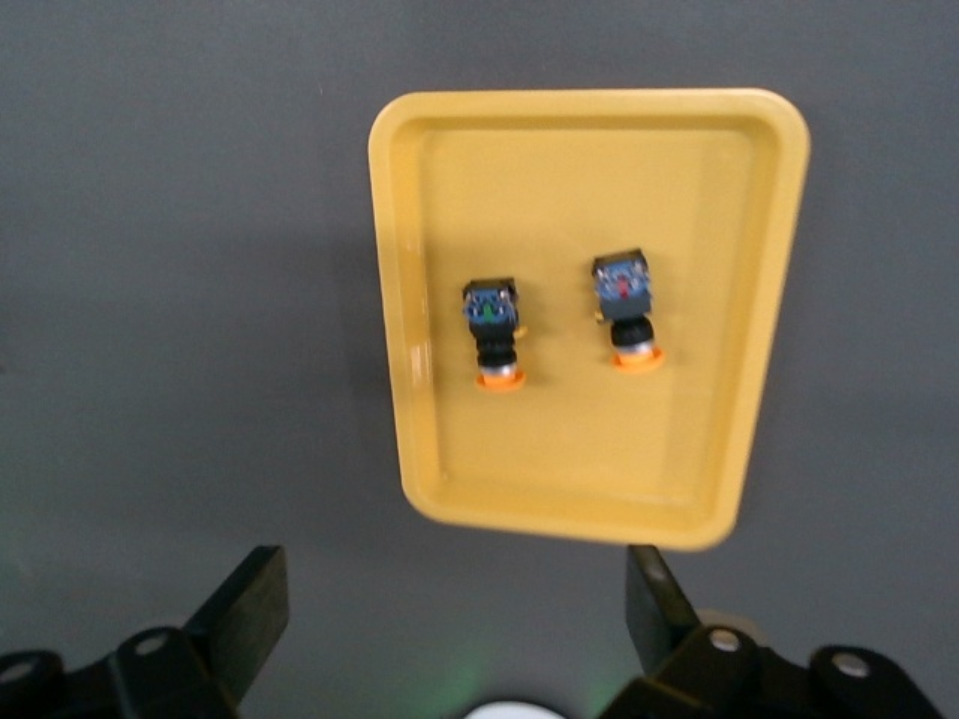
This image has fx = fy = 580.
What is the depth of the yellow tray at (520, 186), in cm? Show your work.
Actual size ≈ 26.5 cm
Edge pixels: (385, 319), (775, 319)
Apparent size = 775 - 385 = 390 px
Depth = focal length * actual size / apparent size = 580 * 26.5 / 390 = 39.4 cm
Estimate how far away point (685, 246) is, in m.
0.39
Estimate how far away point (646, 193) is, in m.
0.38
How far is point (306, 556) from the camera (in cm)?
58.8
